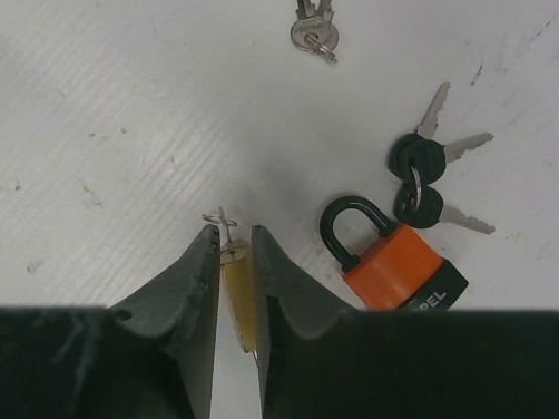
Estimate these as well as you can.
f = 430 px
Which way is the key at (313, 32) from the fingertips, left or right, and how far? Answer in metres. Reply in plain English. Measured left/right from the fingertips, the key at (313, 32) sits 0.038m right.
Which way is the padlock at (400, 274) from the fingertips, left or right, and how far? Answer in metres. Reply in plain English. Measured left/right from the fingertips, the padlock at (400, 274) sits 0.077m right.
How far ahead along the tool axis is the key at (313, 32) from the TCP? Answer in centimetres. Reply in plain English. The gripper's remaining advance to be level with the key at (313, 32) is 11.6cm.
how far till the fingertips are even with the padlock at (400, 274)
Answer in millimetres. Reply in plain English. In the pointing direction, the distance still to close between the jaws and the padlock at (400, 274) is 15mm.
